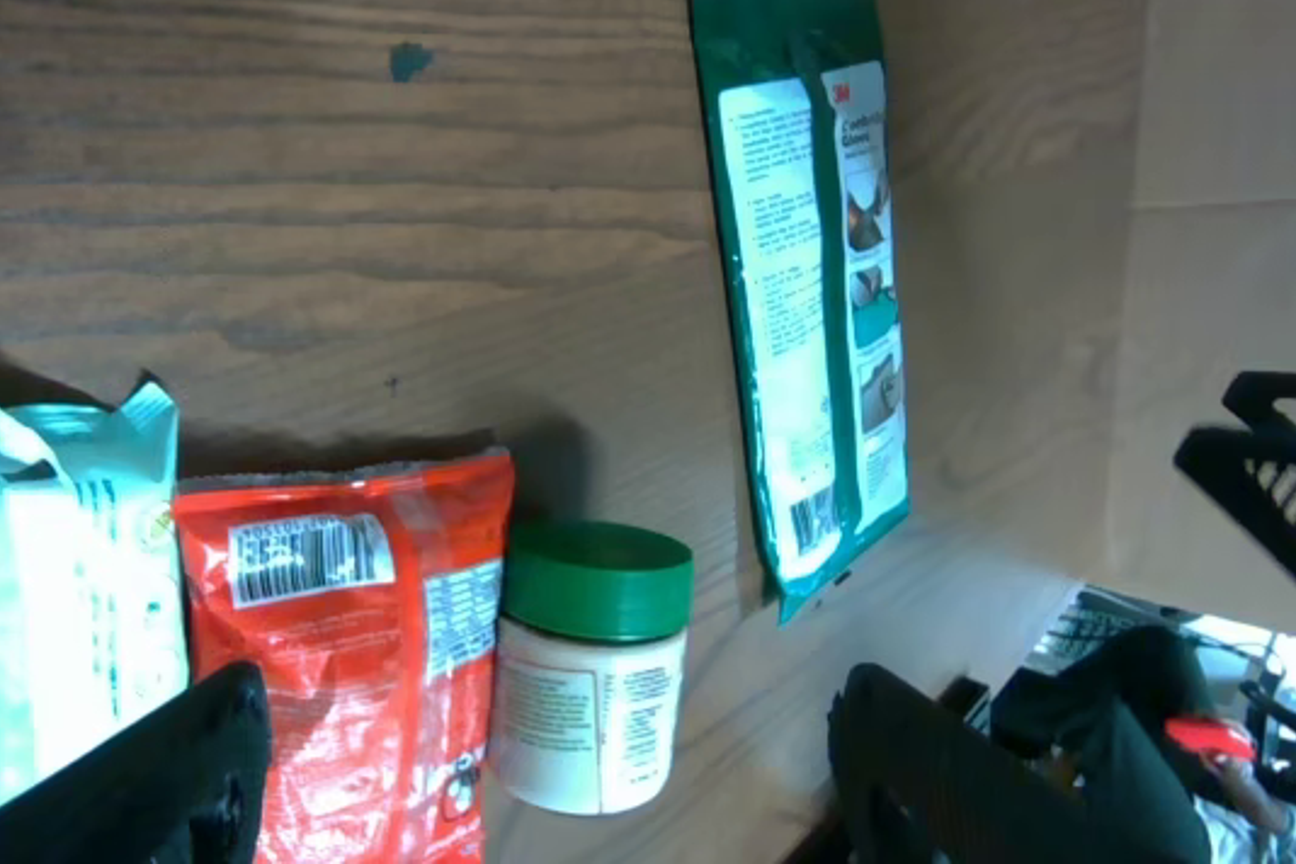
From the green glove pack at (789, 47), in which camera directions and by how much does the white barcode label at (321, 552) lie? Left/right, up/down, forward/back please.
(A) left: 16.6 centimeters, up: 19.9 centimeters, back: 13.1 centimeters
(B) right: 16.6 centimeters, down: 19.9 centimeters, back: 13.1 centimeters
(C) left: 16.6 centimeters, down: 19.9 centimeters, back: 13.1 centimeters
(D) right: 16.6 centimeters, up: 19.9 centimeters, back: 13.1 centimeters

(C)

Given a 4 centimeters finger opening, is the white barcode label too wide?
(A) No
(B) Yes

(A)

